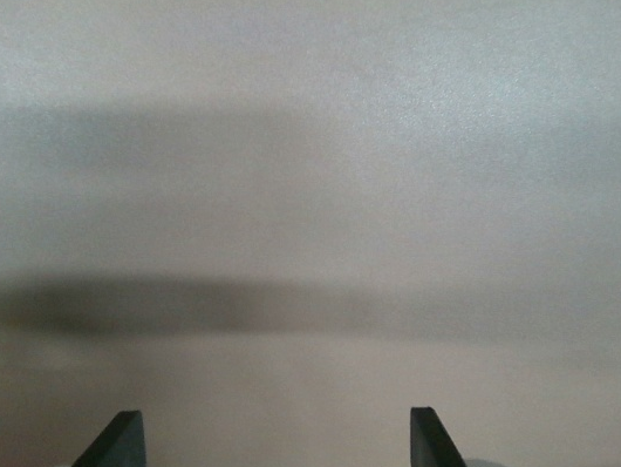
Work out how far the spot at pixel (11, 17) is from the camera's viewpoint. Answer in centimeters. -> 21.8 centimeters
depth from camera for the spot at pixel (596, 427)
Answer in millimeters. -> 285 millimeters
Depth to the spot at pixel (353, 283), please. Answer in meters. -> 0.256 meters
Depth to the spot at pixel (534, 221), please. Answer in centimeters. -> 25.0 centimeters
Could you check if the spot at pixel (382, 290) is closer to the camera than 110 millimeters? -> Nope
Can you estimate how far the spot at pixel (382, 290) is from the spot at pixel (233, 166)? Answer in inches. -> 4.2 inches
